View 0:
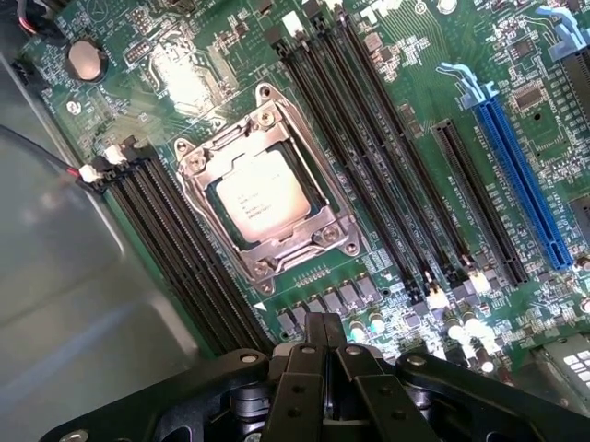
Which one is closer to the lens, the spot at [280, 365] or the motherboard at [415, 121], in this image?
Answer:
the spot at [280, 365]
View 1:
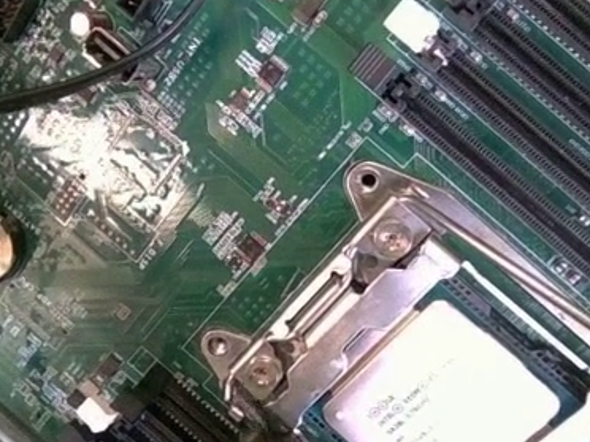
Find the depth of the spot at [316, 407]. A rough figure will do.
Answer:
156mm
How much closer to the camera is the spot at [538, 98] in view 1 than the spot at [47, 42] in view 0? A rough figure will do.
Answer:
55mm
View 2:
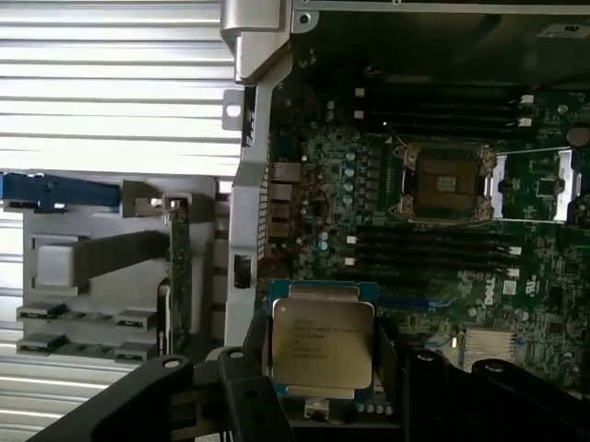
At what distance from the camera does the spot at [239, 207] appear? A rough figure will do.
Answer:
210mm
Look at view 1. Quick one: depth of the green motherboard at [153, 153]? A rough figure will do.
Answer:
155mm
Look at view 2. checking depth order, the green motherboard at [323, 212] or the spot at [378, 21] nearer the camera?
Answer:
the spot at [378, 21]
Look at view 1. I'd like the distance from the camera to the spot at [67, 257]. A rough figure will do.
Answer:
164mm
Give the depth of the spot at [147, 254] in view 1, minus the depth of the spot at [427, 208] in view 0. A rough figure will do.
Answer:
-26mm
